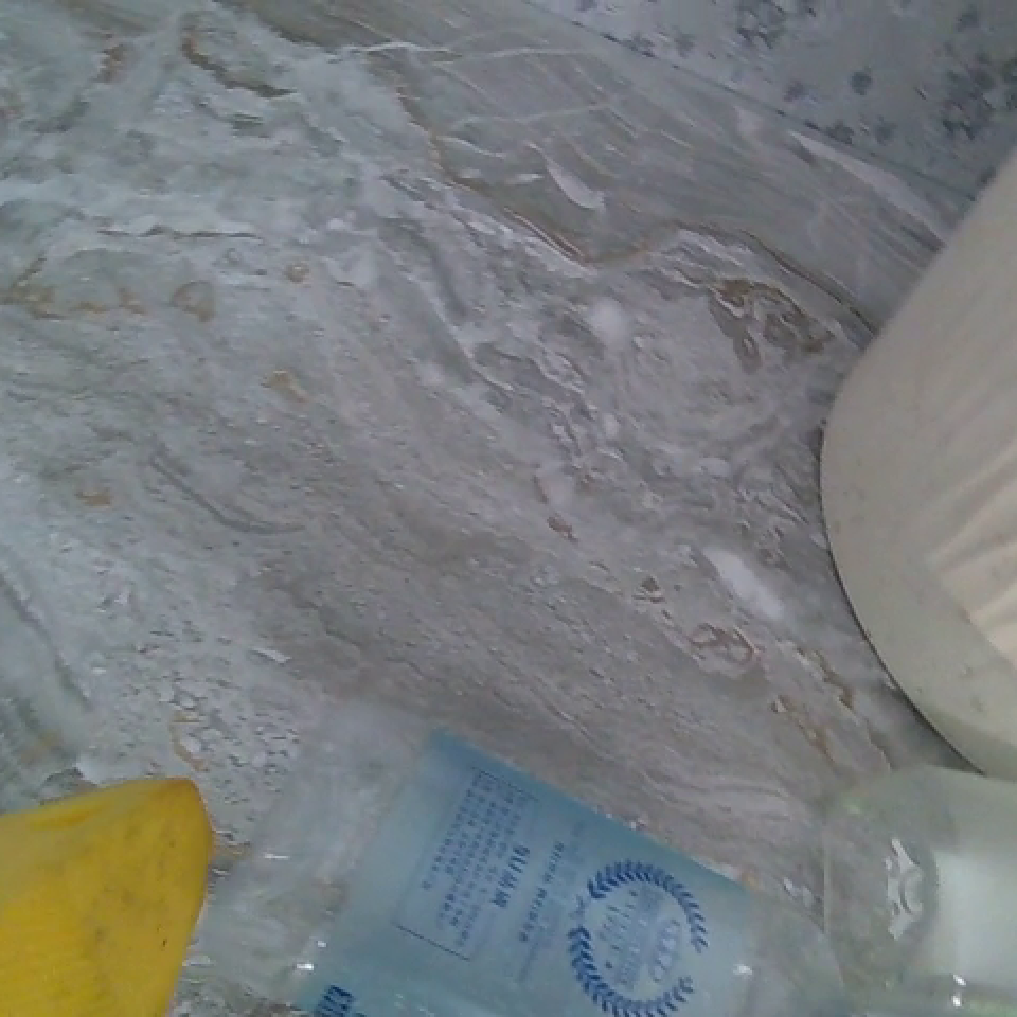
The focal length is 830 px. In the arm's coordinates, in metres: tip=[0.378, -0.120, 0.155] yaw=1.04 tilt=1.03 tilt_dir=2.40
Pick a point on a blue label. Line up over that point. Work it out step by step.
Blue label: at (501, 899)
Spot straight below the gripper: (486, 898)
Gap right in the image ≈ 0.003 m
Gap up in the image ≈ 0.001 m
Image right, in the arm's axes = (cos(yaw), sin(yaw)) = (cos(1.04), sin(1.04)) = (0.506, 0.862)
Image up, in the arm's axes = (-sin(yaw), cos(yaw)) = (-0.862, 0.506)
Move = gap right × image right + gap up × image up = 0.003 × (0.506, 0.862) + 0.001 × (-0.862, 0.506) = (0.001, 0.003) m
Target = tip + move = (0.378, -0.120) + (0.001, 0.003) = (0.379, -0.117) m
Length of the move = √(0.001² + 0.003²) = 0.003 m
Already lined up (within 0.02 m)? 0.003 < 0.02, so yes
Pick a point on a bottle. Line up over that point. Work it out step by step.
Bottle: at (416, 878)
Spot straight below the gripper: (486, 898)
Gap right in the image ≈ -0.014 m
Gap up in the image ≈ 0.004 m
Image right, in the arm's axes = (cos(yaw), sin(yaw)) = (cos(1.04), sin(1.04)) = (0.506, 0.862)
Image up, in the arm's axes = (-sin(yaw), cos(yaw)) = (-0.862, 0.506)
Move = gap right × image right + gap up × image up = -0.014 × (0.506, 0.862) + 0.004 × (-0.862, 0.506) = (-0.011, -0.010) m
Target = tip + move = (0.378, -0.120) + (-0.011, -0.010) = (0.367, -0.130) m
Length of the move = √((-0.011)² + (-0.010)²) = 0.015 m
Already lined up (within 0.02 m)? 0.015 < 0.02, so yes
